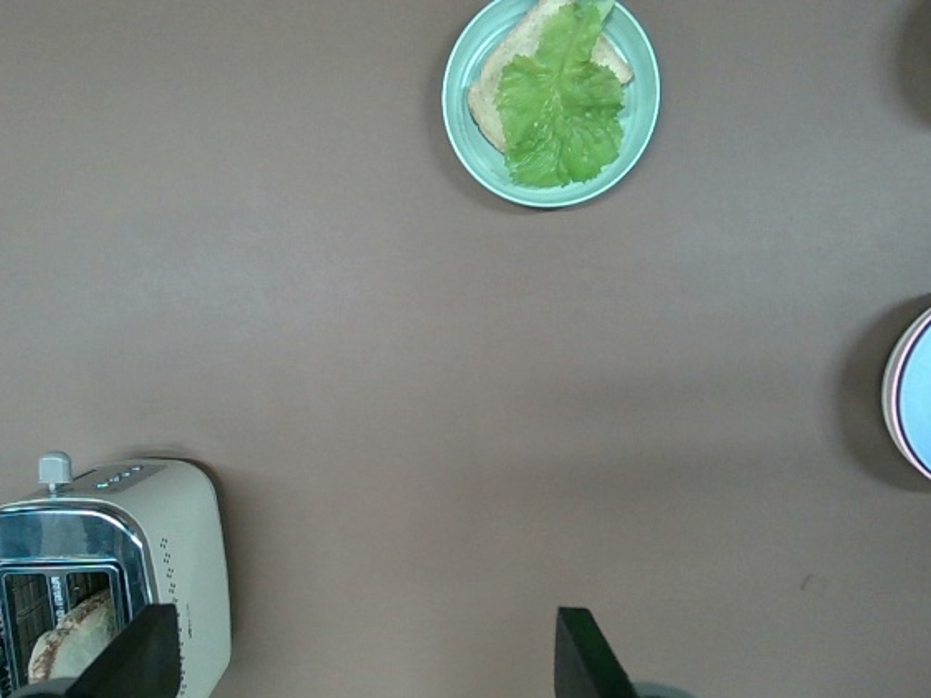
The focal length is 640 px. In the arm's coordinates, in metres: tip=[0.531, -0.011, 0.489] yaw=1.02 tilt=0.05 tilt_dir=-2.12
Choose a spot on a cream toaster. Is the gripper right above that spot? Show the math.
Cream toaster: pixel (116, 538)
Spot straight below the gripper: (422, 422)
Error right in the image ≈ -0.236 m
Error up in the image ≈ -0.069 m
Image right, in the arm's axes = (cos(yaw), sin(yaw)) = (cos(1.02), sin(1.02)) = (0.523, 0.852)
Image up, in the arm's axes = (-sin(yaw), cos(yaw)) = (-0.852, 0.523)
Move = error right × image right + error up × image up = -0.236 × (0.523, 0.852) + (-0.069) × (-0.852, 0.523) = (-0.065, -0.237) m
New position = tip + move = (0.531, -0.011) + (-0.065, -0.237) = (0.466, -0.248) m
Distance to move = √((-0.065)² + (-0.237)²) = 0.246 m
Lined up (within 0.02 m)? 0.246 ≥ 0.02, so no
